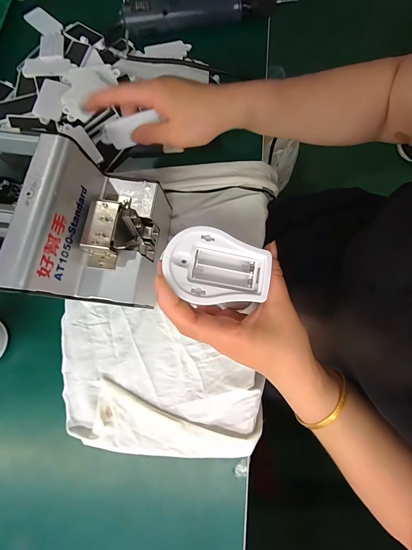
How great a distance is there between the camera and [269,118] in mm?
281

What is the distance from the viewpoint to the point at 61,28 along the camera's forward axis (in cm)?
39.7

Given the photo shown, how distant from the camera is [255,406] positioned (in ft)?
1.042

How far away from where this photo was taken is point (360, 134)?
0.301 m

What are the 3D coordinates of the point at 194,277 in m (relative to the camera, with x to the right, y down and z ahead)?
(-0.008, 0.000, 0.227)

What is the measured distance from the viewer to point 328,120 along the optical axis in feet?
0.947

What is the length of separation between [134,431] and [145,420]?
0.052ft

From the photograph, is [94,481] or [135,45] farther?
[94,481]

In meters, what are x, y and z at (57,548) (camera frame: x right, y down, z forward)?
(-0.188, 0.350, 0.424)

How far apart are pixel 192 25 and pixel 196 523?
2.410ft

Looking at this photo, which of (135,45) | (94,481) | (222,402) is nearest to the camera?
(222,402)

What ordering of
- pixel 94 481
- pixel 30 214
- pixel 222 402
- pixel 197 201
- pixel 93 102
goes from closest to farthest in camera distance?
1. pixel 30 214
2. pixel 93 102
3. pixel 222 402
4. pixel 197 201
5. pixel 94 481

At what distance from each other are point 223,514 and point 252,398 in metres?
0.273

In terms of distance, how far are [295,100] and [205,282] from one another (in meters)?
0.223

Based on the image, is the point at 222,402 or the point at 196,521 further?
the point at 196,521

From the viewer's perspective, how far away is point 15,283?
0.665 ft

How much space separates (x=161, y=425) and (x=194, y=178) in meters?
0.287

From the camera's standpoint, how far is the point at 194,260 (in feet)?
0.753

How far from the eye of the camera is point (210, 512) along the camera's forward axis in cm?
46.8

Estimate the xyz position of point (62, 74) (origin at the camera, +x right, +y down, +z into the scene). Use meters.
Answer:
(-0.197, -0.281, 0.371)

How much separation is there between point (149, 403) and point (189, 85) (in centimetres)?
33.6

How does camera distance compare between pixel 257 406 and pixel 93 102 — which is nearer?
pixel 93 102

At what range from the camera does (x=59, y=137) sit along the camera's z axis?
21.8cm
